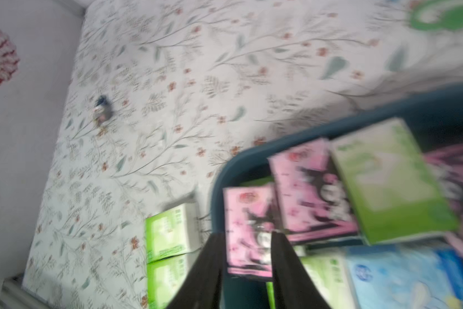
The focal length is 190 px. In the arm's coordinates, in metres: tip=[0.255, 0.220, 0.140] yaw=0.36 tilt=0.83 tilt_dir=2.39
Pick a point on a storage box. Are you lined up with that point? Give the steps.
Storage box: pixel (242, 159)
Going straight down, the gripper lands at: (282, 225)
Offset right in the picture ≈ -0.037 m
Offset up in the picture ≈ 0.052 m
Picture right, in the arm's axes = (cos(yaw), sin(yaw)) = (cos(0.36), sin(0.36)) = (0.936, 0.352)
Picture up, in the arm's axes = (-sin(yaw), cos(yaw)) = (-0.352, 0.936)
Move = offset right * picture right + offset up * picture up = -0.037 * (0.936, 0.352) + 0.052 * (-0.352, 0.936) = (-0.053, 0.036) m
New position = tip + move = (0.255, 0.220) + (-0.053, 0.036) = (0.202, 0.256) m
Length of the move = sqrt((-0.053)^2 + 0.036^2) = 0.064 m
Lined up (within 0.02 m)? 0.064 >= 0.02, so no
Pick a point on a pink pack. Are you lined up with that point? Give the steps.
Pink pack: pixel (250, 220)
Going straight down, the gripper lands at: (282, 225)
Offset right in the picture ≈ -0.028 m
Offset up in the picture ≈ 0.002 m
Picture right, in the arm's axes = (cos(yaw), sin(yaw)) = (cos(0.36), sin(0.36)) = (0.936, 0.352)
Picture up, in the arm's axes = (-sin(yaw), cos(yaw)) = (-0.352, 0.936)
Move = offset right * picture right + offset up * picture up = -0.028 * (0.936, 0.352) + 0.002 * (-0.352, 0.936) = (-0.027, -0.008) m
New position = tip + move = (0.255, 0.220) + (-0.027, -0.008) = (0.228, 0.212) m
Length of the move = sqrt((-0.027)^2 + (-0.008)^2) = 0.028 m
Lined up (within 0.02 m)? 0.028 >= 0.02, so no
